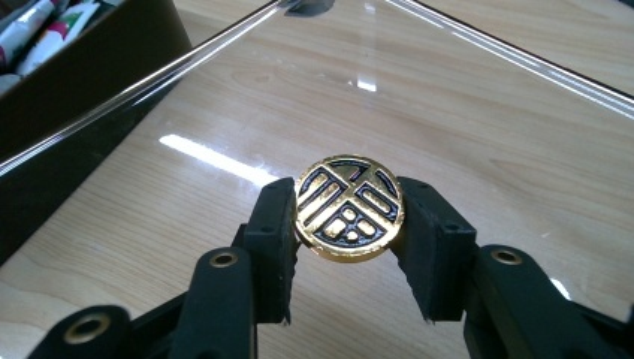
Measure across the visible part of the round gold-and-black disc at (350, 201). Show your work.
True size ≈ 3.1 cm
Edge pixels: (350, 154), (350, 261)
Apparent size = 261 − 154 = 107 px
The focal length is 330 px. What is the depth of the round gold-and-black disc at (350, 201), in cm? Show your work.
Distance = focal length × true size ÷ apparent size = 330 × 3.1 ÷ 107 = 9.6 cm
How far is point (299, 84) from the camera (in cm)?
22.7
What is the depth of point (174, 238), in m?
0.173
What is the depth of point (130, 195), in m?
0.187
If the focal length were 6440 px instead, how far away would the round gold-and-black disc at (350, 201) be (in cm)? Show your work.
Distance = focal length × true size ÷ apparent size = 6440 × 3.1 ÷ 107 = 186.6 cm
